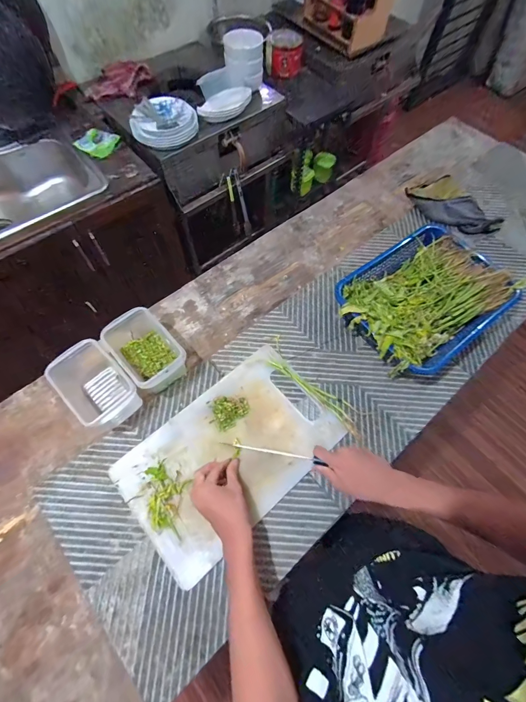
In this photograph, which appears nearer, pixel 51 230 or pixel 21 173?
pixel 51 230

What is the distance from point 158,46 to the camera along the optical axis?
50.76 inches

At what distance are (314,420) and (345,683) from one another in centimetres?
36.6

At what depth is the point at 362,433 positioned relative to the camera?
0.62 m

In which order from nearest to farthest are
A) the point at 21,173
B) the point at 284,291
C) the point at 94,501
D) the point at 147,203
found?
the point at 94,501
the point at 284,291
the point at 147,203
the point at 21,173

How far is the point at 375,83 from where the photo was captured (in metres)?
1.35

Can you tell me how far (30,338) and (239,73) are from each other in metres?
1.17

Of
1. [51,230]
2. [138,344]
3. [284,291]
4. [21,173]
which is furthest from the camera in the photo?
[21,173]

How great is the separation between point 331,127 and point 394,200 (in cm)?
76.3

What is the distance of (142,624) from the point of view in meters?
0.50

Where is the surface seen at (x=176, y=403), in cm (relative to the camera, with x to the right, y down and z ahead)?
(-17.6, 10.7, 65.0)

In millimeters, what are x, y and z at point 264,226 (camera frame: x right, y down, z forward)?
(6, -626, 1603)

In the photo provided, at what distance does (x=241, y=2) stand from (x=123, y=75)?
62.8 cm

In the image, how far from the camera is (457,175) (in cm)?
95.0

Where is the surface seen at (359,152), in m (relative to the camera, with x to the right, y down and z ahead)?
(0.447, -0.915, 1.472)

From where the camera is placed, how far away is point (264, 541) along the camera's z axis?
553 mm

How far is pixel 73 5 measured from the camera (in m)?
1.10

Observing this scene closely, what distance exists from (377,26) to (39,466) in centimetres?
179.3

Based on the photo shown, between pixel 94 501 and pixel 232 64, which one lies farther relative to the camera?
pixel 232 64

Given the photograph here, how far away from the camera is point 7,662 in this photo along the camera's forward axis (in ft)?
1.59

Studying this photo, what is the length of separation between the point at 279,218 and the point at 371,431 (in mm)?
1277

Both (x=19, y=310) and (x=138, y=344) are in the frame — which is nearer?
(x=138, y=344)

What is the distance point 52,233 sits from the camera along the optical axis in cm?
102.7
